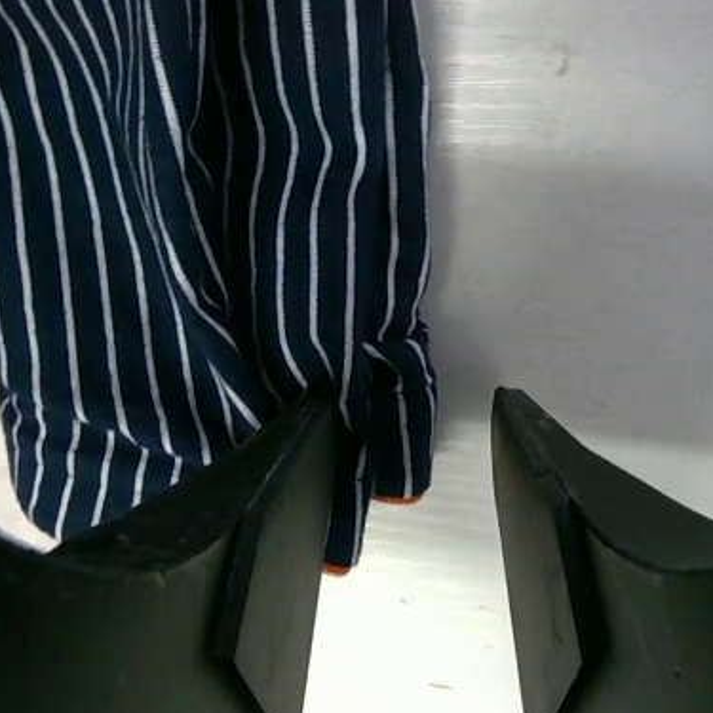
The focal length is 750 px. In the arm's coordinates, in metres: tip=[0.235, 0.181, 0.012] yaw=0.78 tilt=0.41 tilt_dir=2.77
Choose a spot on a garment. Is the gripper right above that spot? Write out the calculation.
Garment: at (175, 90)
Where the gripper would land: (399, 390)
Error right in the picture: about -0.034 m
Error up in the picture: about 0.060 m
Picture right, in the arm's axes = (cos(yaw), sin(yaw)) = (cos(0.78), sin(0.78)) = (0.711, 0.703)
Picture up, in the arm's axes = (-sin(yaw), cos(yaw)) = (-0.703, 0.711)
Move = error right * picture right + error up * picture up = -0.034 * (0.711, 0.703) + 0.060 * (-0.703, 0.711) = (-0.066, 0.019) m
Goal = tip + move = (0.235, 0.181) + (-0.066, 0.019) = (0.169, 0.200) m
Distance to move = sqrt((-0.066)^2 + 0.019^2) = 0.069 m
Lined up (within 0.02 m)? 0.069 >= 0.02, so no
